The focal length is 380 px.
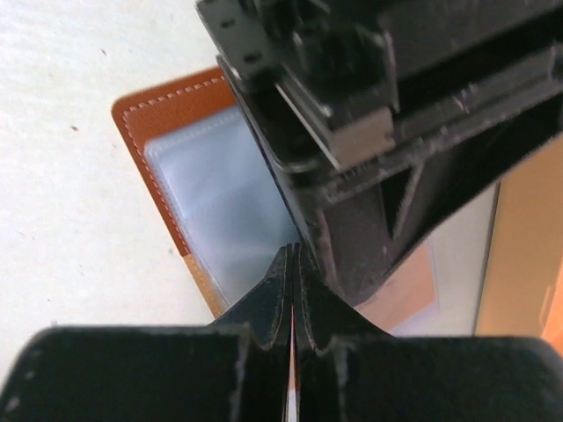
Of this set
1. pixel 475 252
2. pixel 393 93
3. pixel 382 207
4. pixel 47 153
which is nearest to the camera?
pixel 393 93

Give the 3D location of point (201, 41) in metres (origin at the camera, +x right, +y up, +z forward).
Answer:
(-0.024, 0.052, 0.116)

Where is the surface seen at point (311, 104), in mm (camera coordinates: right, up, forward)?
(4, 14, 51)

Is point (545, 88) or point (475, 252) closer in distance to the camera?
point (545, 88)

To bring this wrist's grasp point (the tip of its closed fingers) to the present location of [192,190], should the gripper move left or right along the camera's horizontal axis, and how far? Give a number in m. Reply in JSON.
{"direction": "left", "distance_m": 0.034}

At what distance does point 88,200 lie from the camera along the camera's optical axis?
124 millimetres

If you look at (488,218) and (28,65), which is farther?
(488,218)

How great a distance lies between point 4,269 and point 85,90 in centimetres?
6.4

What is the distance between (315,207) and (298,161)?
1.0cm

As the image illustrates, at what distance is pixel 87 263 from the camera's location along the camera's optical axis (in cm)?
13.3

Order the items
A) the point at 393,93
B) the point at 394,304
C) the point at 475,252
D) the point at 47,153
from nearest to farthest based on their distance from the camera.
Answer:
the point at 393,93 → the point at 47,153 → the point at 394,304 → the point at 475,252

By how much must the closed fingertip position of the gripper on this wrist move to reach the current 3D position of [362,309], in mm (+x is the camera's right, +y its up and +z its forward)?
(32, -27, 18)

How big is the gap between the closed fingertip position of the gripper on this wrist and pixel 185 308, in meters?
0.05

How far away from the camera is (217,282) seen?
0.14m

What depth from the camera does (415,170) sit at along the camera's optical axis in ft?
0.24

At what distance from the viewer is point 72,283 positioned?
0.13 meters

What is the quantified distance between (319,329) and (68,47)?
100 mm

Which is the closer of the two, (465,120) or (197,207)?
(465,120)

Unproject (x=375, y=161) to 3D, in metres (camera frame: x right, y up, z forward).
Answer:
(0.015, 0.008, 0.062)

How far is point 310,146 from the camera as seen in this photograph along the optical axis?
0.203 feet

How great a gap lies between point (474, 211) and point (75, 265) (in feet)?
0.59

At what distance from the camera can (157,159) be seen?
0.12 m

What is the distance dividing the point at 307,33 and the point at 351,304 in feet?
0.31

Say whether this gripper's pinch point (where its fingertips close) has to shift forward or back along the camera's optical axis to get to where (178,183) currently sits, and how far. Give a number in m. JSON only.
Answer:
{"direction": "back", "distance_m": 0.024}

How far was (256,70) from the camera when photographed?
2.32 inches

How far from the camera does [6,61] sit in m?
0.10
